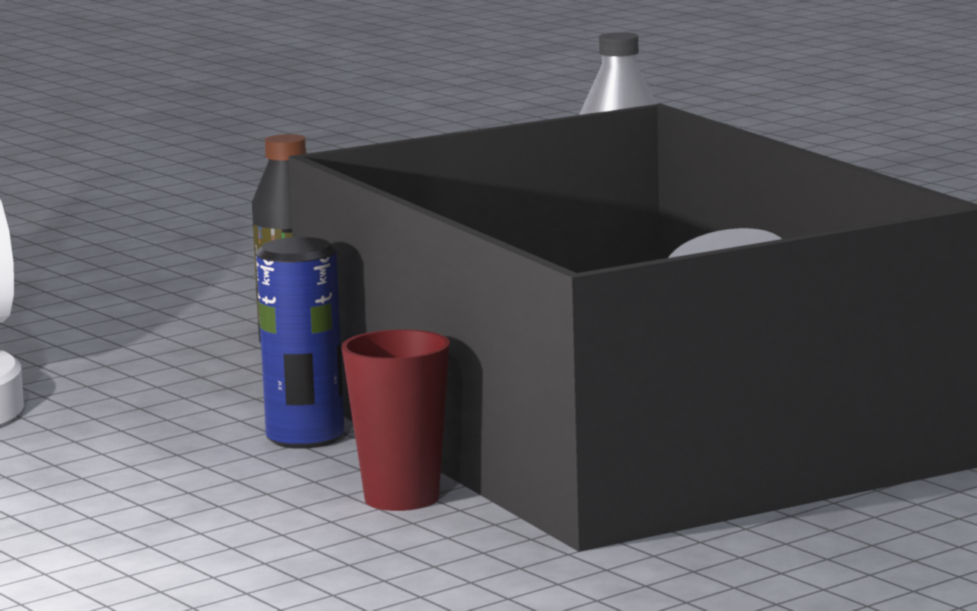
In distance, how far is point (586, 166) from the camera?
2328 millimetres

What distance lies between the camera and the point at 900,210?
2.09 meters

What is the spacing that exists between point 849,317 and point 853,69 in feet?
4.52

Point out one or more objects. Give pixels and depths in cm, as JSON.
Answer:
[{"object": "can", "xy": [300, 342], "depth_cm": 211.4}]

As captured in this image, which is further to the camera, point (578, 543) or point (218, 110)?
point (218, 110)

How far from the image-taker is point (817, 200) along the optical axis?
2.17 meters

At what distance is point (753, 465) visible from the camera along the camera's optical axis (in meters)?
1.97

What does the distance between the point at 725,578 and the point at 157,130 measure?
139.2cm

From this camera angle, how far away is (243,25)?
3689 millimetres

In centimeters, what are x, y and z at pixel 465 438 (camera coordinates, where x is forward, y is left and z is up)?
(203.9, 1.5, -8.4)

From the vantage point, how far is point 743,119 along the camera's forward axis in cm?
310.5

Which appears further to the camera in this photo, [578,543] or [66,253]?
[66,253]

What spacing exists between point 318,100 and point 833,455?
1353 mm

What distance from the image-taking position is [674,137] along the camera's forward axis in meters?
2.33

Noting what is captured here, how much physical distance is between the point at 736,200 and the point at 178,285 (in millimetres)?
518

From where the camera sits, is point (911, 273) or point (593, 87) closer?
point (911, 273)

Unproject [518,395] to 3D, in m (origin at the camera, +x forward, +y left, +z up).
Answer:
(1.963, -0.018, -0.055)

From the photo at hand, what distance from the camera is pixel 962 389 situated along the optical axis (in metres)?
2.04
